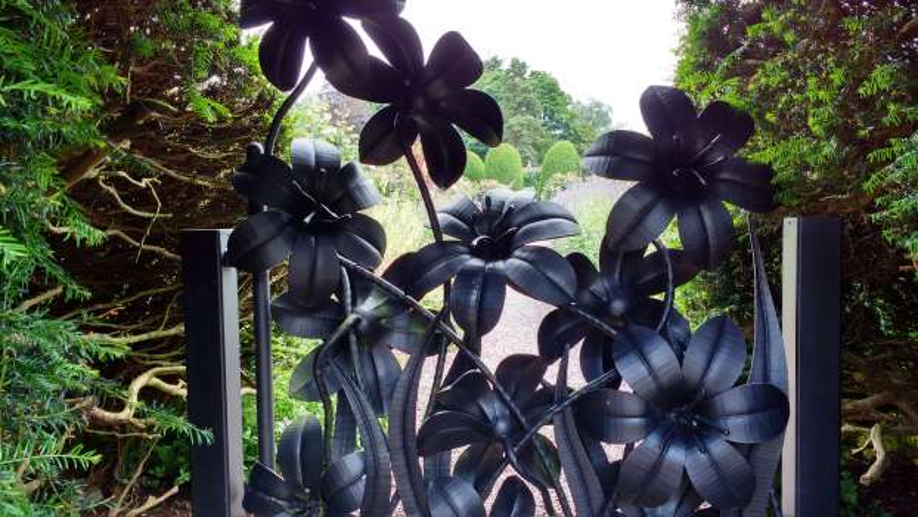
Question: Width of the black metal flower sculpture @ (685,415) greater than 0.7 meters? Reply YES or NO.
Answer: NO

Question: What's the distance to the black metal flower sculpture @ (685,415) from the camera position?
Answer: 1.71 meters

